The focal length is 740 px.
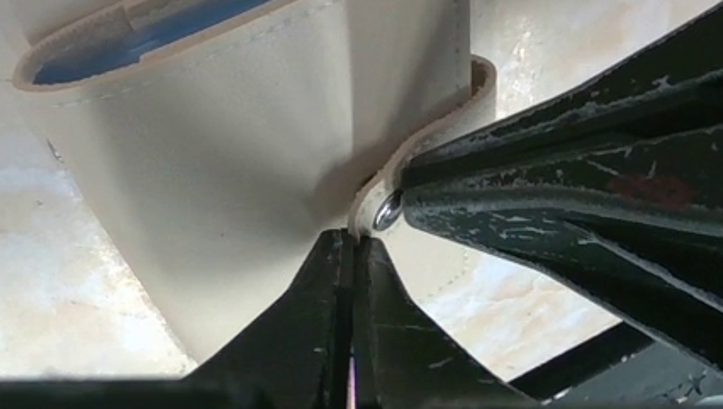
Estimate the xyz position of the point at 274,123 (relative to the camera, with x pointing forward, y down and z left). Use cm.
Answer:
(12.7, -1.4, 1.5)

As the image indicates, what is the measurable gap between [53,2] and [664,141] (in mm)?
92

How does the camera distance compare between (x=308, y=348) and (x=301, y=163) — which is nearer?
(x=308, y=348)

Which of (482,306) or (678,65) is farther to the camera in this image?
(482,306)

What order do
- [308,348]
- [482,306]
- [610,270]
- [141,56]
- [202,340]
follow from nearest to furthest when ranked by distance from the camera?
[308,348] → [141,56] → [610,270] → [202,340] → [482,306]

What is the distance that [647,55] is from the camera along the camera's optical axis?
0.106 meters

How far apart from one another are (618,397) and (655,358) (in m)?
0.029

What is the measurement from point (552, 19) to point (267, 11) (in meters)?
0.083

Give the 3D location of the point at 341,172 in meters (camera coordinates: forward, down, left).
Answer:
(0.142, -0.006, 0.004)

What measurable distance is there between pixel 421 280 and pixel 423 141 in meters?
0.055

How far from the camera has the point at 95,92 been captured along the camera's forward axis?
0.355ft

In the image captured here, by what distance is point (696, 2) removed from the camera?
0.192 meters

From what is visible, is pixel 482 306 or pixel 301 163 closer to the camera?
pixel 301 163

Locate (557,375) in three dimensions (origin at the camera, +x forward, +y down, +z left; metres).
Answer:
(0.333, 0.076, -0.087)

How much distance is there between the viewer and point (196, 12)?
0.398ft

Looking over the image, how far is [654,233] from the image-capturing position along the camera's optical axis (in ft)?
0.373

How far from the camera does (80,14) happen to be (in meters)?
0.114

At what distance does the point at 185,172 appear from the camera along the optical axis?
0.126 metres

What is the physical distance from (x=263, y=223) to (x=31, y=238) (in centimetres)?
4.4

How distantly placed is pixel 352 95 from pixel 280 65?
0.055ft

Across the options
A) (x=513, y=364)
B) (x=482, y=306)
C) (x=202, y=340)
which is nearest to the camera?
(x=202, y=340)

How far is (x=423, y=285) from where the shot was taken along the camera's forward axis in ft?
0.632

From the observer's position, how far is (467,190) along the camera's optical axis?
0.128m
